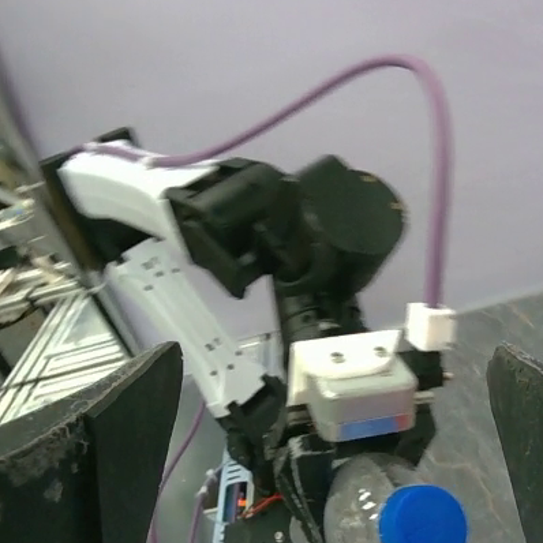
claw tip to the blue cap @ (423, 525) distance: 8.6 centimetres.
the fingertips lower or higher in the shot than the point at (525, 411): Higher.
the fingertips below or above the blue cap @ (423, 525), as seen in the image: Above.
